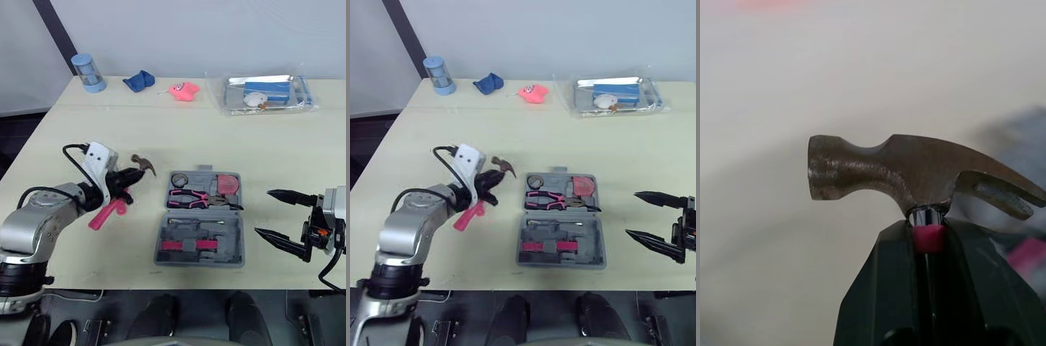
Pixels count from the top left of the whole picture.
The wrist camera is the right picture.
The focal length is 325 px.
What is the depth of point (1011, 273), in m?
0.068
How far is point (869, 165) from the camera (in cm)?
9.7
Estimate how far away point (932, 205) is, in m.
0.096
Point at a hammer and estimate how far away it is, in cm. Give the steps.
Location: (912, 168)
Edge pixels: (808, 172), (1026, 178)
Apparent size = √((1026 - 808)² + (178 - 172)²) = 218 px
Actual size ≈ 6.8 cm
Depth = focal length × actual size / apparent size = 325 × 6.8 / 218 = 10.1 cm
